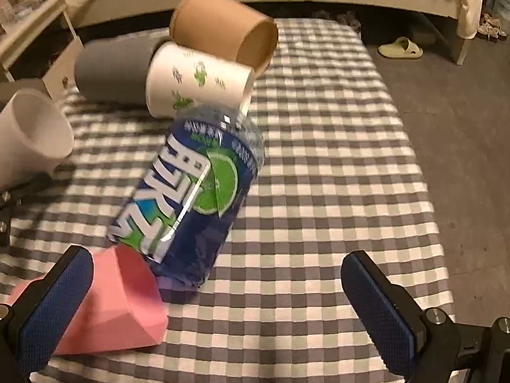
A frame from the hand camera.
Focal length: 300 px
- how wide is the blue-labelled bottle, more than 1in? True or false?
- True
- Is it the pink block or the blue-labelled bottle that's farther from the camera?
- The blue-labelled bottle
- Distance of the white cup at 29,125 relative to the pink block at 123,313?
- Roughly 6.8in
